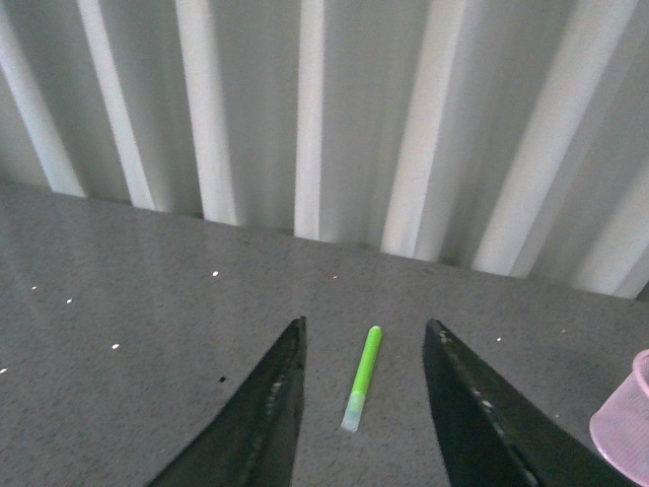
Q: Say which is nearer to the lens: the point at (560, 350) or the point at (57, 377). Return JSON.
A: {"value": "point at (57, 377)"}
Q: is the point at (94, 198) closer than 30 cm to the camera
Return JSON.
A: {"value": false}
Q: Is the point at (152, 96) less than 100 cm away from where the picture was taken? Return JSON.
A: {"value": true}
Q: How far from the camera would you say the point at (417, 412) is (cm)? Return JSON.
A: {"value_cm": 40.7}
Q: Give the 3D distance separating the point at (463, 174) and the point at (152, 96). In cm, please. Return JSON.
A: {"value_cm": 46.6}
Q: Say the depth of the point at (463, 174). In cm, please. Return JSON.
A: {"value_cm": 55.3}
